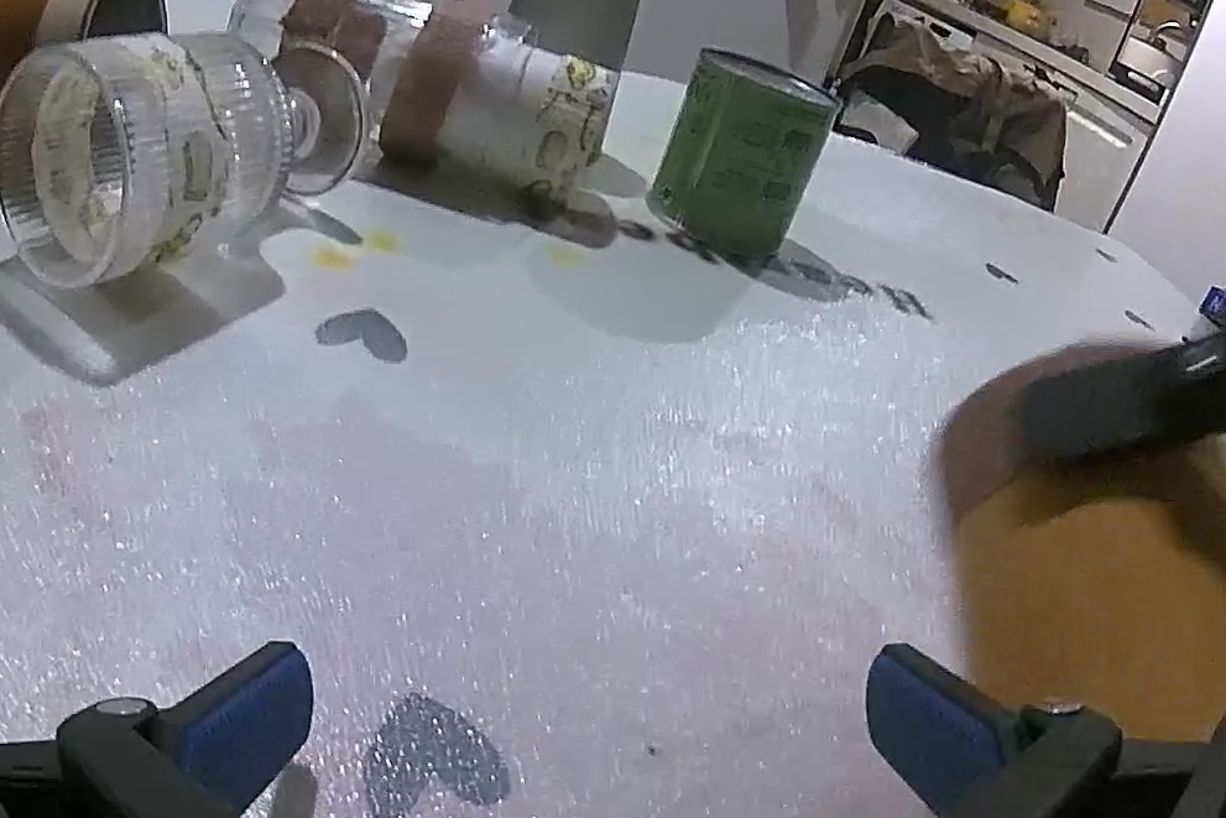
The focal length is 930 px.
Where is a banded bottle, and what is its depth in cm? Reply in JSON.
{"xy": [457, 94], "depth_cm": 37.1}
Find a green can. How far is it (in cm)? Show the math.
Position in the image: (741, 168)
Edge pixels: (671, 130), (806, 187)
Size in the image = sqrt((806 - 671)^2 + (187 - 130)^2) = 147 px
Real size: about 7.1 cm
Depth = focal length * real size / size in the image = 930 * 7.1 / 147 = 44.9 cm
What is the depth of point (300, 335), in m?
0.27
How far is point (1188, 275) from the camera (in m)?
1.74
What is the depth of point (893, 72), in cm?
133.0
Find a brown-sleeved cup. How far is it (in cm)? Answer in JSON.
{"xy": [31, 34], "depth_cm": 26.3}
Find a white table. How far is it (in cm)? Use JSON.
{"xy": [593, 503], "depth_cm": 25.0}
